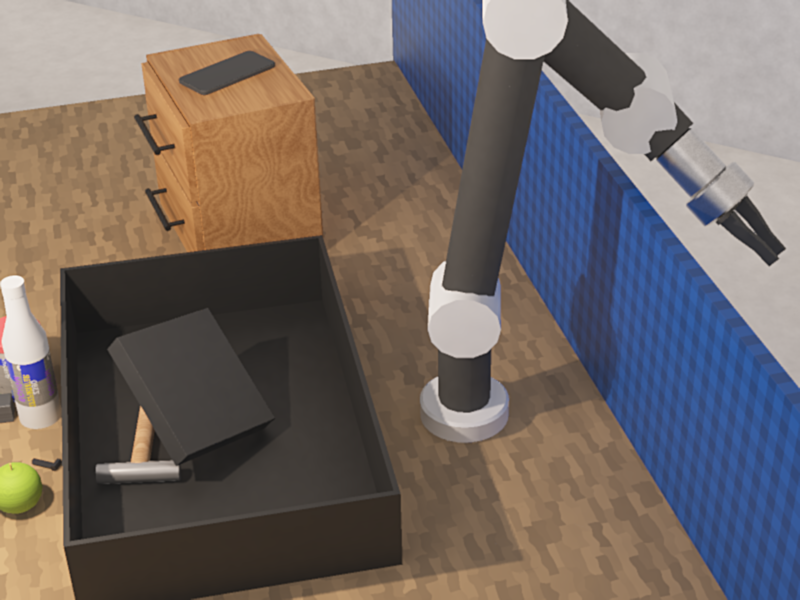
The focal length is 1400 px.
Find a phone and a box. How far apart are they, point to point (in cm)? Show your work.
Phone: pixel (226, 72), depth ≈ 225.2 cm
Box: pixel (190, 385), depth ≈ 190.4 cm
Difference across the image ≈ 48.1 cm
Depth difference = 225.2 − 190.4 = 34.8 cm
Total distance = √(difference across the image² + depth difference²) = √(48.1² + 34.8²) = 59.4 cm
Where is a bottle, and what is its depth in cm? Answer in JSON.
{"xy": [28, 360], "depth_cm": 192.5}
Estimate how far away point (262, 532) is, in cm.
168.1
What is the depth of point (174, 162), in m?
2.26
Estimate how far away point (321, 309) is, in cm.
221.4
